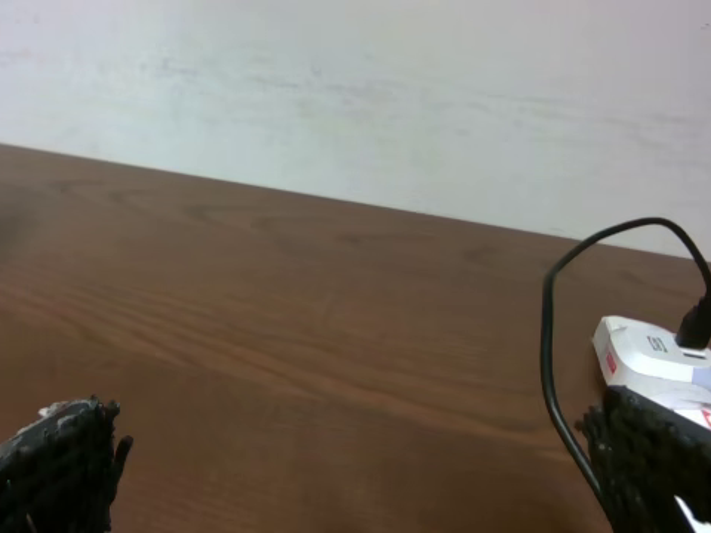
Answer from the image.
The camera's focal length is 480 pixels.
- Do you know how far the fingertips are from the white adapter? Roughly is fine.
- 31 cm
